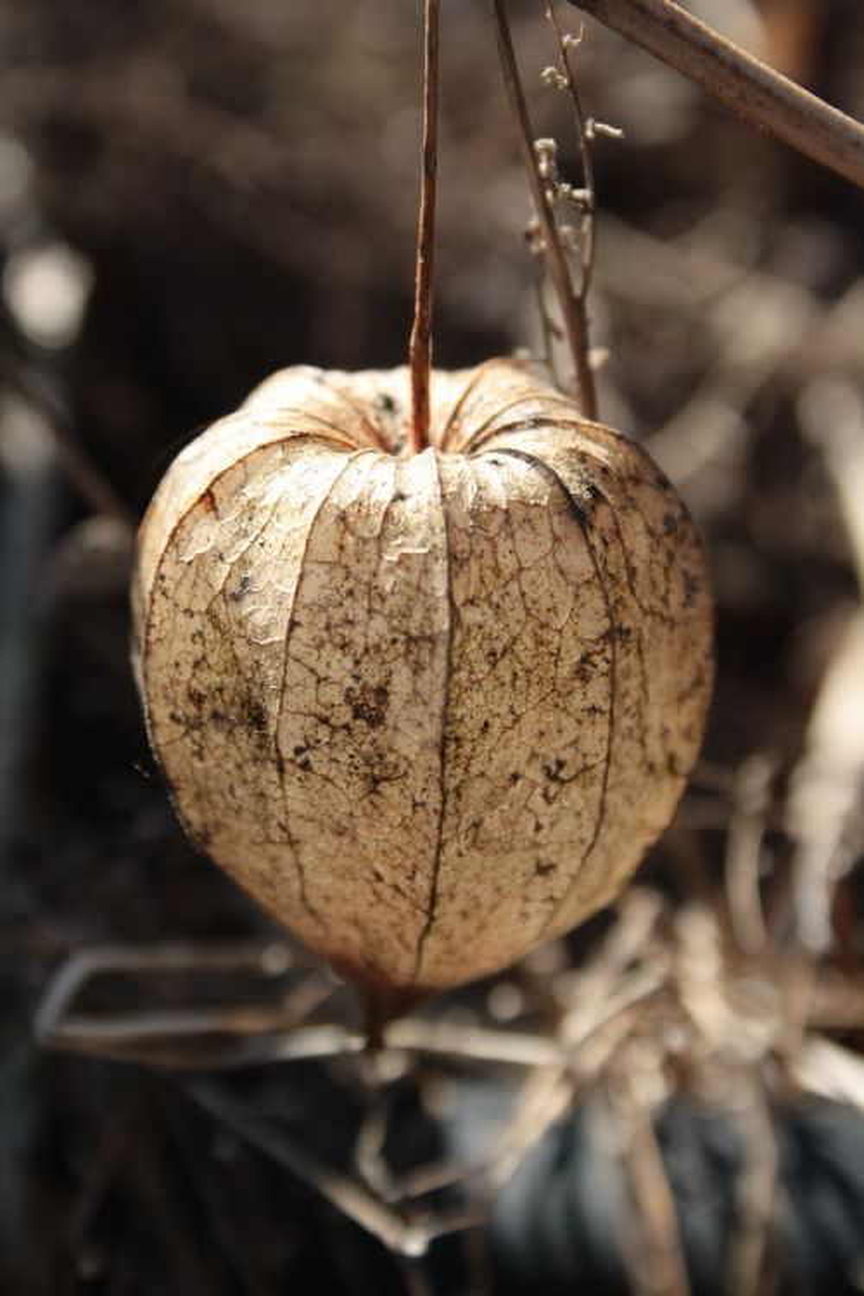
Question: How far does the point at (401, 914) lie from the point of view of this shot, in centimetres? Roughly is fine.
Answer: 13 centimetres from the camera.

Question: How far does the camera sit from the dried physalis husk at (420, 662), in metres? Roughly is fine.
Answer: It's 0.12 metres away.

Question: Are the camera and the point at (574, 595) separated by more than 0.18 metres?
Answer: no

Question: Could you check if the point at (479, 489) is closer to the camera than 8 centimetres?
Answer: no

